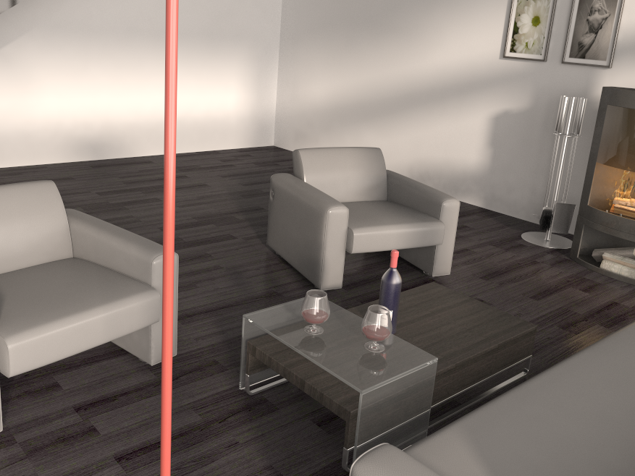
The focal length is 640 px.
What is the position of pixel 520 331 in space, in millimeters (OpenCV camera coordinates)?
(902, 416, 2903)

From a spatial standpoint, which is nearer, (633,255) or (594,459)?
(594,459)

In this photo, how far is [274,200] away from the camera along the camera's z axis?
4178 millimetres

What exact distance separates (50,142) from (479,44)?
4176mm

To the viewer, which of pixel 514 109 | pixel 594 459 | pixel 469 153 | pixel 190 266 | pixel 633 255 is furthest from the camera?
pixel 469 153

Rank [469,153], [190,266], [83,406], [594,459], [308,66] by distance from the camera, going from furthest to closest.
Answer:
1. [308,66]
2. [469,153]
3. [190,266]
4. [83,406]
5. [594,459]

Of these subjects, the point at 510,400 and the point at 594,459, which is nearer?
the point at 594,459

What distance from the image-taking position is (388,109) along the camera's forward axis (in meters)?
6.57

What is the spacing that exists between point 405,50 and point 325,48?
3.83 ft

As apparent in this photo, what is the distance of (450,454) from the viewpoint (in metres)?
1.75

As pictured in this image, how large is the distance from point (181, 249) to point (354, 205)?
1189mm

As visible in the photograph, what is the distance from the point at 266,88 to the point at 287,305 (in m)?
5.47

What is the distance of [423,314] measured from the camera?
9.83 ft

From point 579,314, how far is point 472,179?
7.86 ft

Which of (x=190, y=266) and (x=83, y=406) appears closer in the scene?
(x=83, y=406)

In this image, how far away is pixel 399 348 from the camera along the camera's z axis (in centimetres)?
245

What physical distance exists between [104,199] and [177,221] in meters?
0.83

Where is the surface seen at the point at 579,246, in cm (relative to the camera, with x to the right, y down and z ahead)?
(186, 6, 461)

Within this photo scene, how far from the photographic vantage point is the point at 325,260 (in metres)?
3.66

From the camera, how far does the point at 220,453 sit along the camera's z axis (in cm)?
233

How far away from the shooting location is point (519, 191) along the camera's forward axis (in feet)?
18.4

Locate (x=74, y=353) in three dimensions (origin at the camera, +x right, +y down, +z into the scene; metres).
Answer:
(-0.89, 0.42, 2.36)

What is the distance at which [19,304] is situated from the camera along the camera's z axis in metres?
2.39
